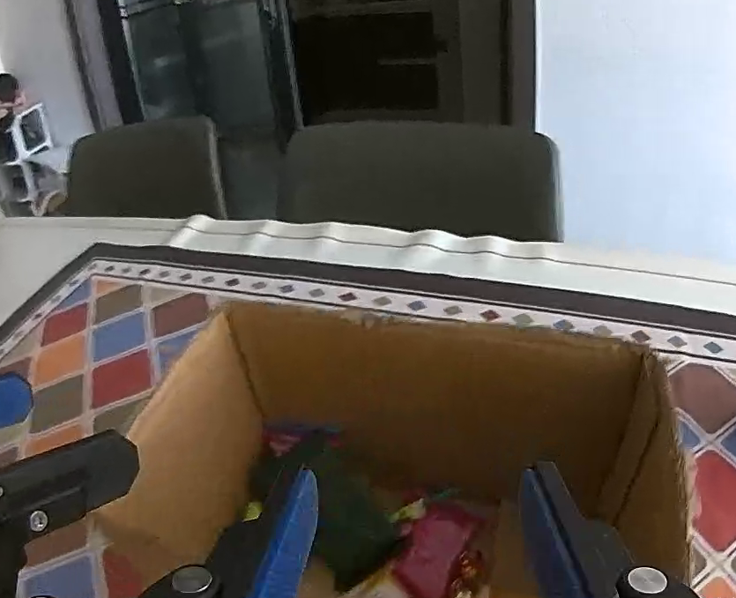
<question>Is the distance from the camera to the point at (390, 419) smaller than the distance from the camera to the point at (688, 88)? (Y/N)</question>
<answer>Y</answer>
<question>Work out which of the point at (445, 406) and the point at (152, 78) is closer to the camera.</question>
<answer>point at (445, 406)</answer>
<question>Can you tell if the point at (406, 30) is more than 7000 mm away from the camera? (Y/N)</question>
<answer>N</answer>
